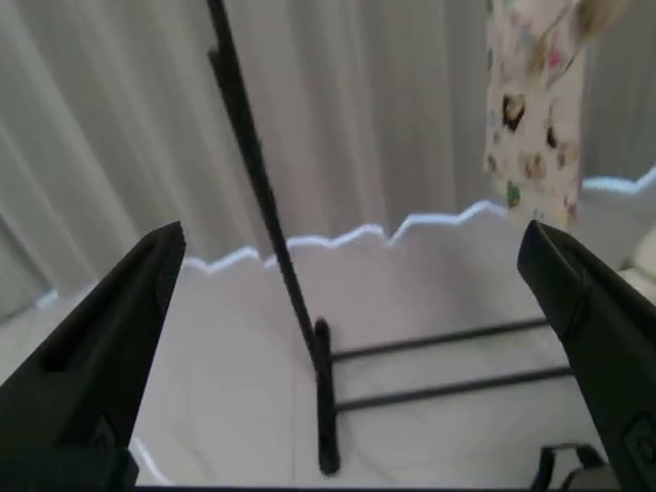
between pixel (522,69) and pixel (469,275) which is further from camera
pixel (469,275)

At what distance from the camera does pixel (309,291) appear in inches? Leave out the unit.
50.9

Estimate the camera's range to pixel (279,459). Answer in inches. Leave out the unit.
34.8

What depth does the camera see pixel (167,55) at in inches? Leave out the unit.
44.9

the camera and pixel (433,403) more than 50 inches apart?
no

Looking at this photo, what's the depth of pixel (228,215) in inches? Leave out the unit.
56.0

